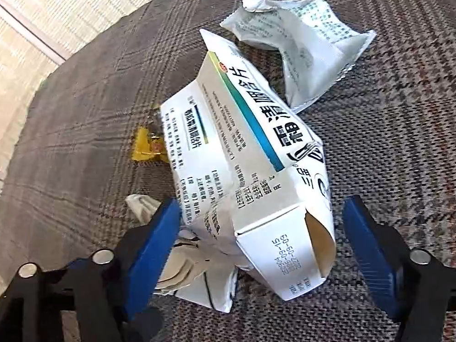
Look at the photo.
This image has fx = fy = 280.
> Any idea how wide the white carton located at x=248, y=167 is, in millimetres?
Approximately 70 mm.
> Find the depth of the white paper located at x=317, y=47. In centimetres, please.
About 15.0 cm.
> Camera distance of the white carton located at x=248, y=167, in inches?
About 4.7 in.
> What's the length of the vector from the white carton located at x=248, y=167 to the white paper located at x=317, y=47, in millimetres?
Around 78 mm, point to point.
